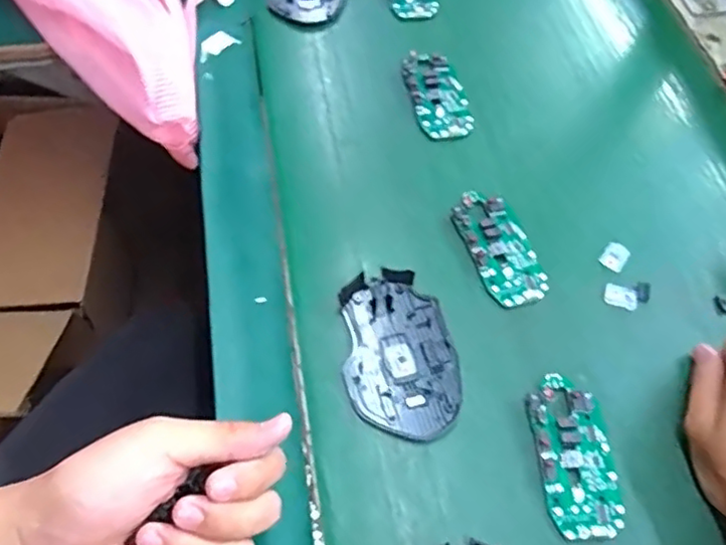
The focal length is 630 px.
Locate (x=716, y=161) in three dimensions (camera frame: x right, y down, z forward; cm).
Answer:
(29.2, -9.2, 52.0)

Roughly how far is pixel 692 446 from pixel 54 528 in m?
0.35

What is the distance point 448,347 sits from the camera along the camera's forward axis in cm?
42.5

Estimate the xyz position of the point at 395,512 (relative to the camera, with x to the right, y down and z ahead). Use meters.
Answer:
(0.019, 0.141, 0.371)

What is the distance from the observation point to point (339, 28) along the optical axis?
59.3cm

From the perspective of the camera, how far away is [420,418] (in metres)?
0.40

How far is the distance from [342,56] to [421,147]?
0.13 meters

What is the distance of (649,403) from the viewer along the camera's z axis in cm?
41.3

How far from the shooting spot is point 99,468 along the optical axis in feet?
0.90

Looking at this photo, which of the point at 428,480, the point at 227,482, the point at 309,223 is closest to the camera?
the point at 227,482

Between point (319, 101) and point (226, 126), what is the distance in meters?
0.08

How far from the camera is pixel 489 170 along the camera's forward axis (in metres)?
0.51

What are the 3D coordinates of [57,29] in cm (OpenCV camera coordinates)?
(-26.4, -21.0, 54.3)

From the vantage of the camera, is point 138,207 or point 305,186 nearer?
point 305,186

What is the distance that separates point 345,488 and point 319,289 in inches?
5.30

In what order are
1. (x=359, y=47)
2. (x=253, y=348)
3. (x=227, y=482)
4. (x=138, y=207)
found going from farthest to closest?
(x=138, y=207)
(x=359, y=47)
(x=253, y=348)
(x=227, y=482)

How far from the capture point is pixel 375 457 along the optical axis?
387 mm

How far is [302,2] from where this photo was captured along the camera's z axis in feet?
1.98

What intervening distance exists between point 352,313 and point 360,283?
0.076 feet

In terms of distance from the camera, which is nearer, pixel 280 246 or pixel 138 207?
pixel 280 246

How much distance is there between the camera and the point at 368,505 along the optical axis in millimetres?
375

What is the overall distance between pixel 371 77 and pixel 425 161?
4.23 inches

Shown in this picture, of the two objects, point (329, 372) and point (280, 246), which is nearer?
point (329, 372)
